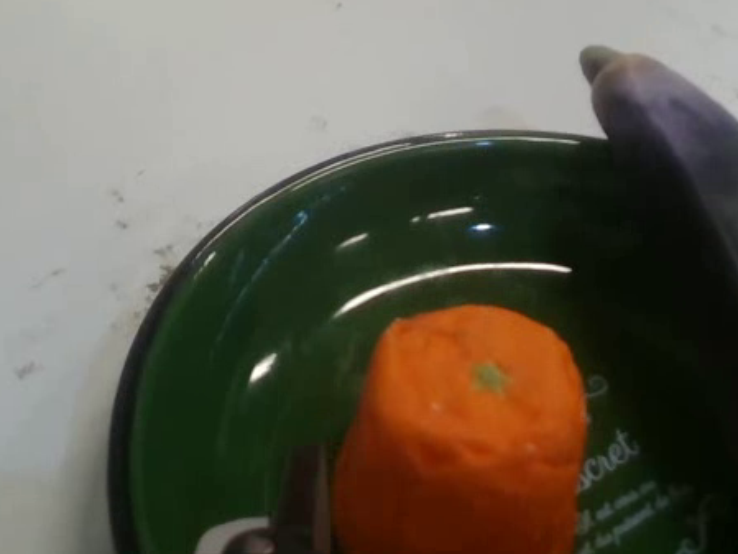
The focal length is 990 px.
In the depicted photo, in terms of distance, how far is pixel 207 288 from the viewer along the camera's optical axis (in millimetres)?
256

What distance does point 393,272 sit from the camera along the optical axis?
0.29 meters

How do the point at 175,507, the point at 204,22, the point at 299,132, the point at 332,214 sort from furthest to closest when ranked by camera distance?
the point at 204,22 > the point at 299,132 > the point at 332,214 > the point at 175,507

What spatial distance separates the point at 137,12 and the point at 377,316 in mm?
192

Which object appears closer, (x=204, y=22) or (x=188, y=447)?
(x=188, y=447)

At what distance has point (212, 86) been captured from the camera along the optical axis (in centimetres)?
37.2

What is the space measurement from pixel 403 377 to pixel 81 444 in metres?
0.09

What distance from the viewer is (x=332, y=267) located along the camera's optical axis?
0.29 meters

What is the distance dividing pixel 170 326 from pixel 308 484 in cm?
9.8

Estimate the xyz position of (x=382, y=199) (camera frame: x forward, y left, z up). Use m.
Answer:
(0.296, -0.004, 0.023)

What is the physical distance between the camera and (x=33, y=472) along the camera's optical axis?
0.24 m

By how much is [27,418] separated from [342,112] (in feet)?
0.55

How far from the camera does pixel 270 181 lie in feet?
1.10

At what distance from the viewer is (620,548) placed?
24.3 centimetres

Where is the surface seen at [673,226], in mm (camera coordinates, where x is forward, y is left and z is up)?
(271, -82, 14)

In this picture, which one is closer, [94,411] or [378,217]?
[94,411]

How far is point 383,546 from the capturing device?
21.4 centimetres

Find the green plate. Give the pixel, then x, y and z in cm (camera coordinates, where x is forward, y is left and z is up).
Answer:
(226,370), at (25.3, 3.6, -2.4)
